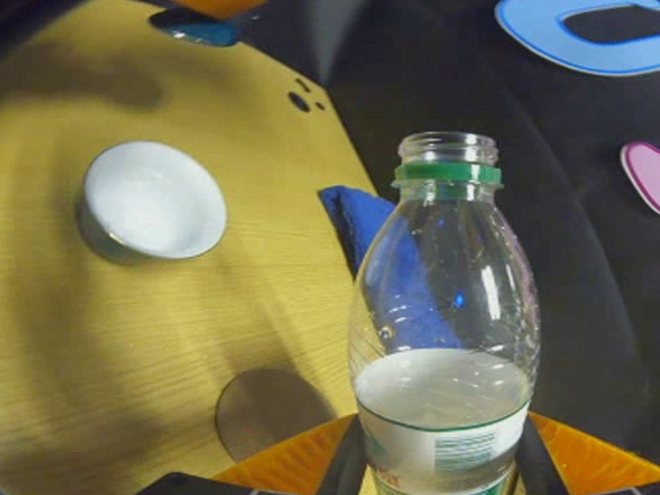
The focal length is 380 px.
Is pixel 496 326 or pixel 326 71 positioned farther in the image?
pixel 326 71

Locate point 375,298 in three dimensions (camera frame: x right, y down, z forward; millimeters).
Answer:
(13, 16, 107)

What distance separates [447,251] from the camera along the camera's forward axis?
0.10 m

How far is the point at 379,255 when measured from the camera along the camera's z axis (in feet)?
0.36

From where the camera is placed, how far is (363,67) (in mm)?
653

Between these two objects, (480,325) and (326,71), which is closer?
(480,325)

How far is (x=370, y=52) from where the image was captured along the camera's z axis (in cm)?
63.6

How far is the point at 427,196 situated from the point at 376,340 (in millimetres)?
49

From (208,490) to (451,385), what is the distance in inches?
2.94

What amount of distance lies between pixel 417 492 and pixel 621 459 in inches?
2.72

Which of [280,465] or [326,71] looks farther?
[326,71]

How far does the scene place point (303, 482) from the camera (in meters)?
0.09

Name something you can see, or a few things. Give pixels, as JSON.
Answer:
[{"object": "wooden desk", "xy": [81, 381]}, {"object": "open white teacup", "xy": [151, 200]}, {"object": "uncapped water bottle", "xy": [443, 346]}]

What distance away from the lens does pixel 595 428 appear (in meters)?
0.42

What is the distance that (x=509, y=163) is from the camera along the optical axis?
52.9 centimetres

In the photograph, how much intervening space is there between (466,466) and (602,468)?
0.142 ft

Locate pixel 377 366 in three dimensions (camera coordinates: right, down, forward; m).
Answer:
(0.013, 0.038, 0.103)

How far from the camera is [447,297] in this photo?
9.5 cm
